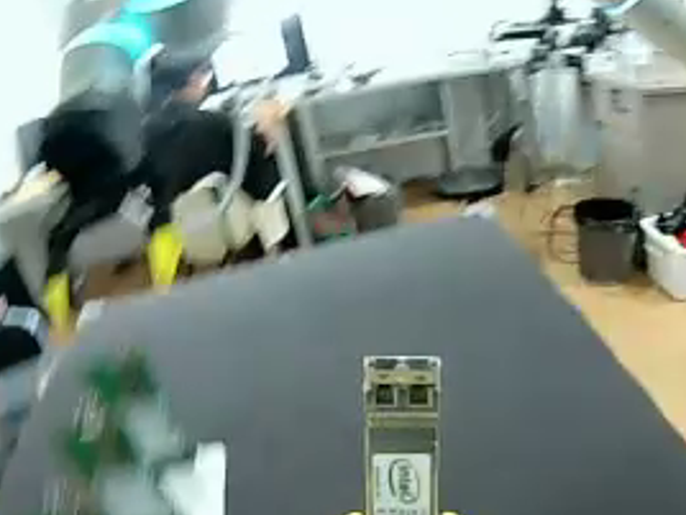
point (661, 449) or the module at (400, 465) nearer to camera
module at (400, 465)
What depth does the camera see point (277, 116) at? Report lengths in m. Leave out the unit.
2.46
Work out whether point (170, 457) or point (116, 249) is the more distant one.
point (116, 249)
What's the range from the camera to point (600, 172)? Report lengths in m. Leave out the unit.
2.10
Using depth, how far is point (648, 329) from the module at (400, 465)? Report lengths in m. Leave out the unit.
1.82
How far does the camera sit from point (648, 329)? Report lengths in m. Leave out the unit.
1.59
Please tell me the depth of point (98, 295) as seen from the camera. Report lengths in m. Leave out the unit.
2.97
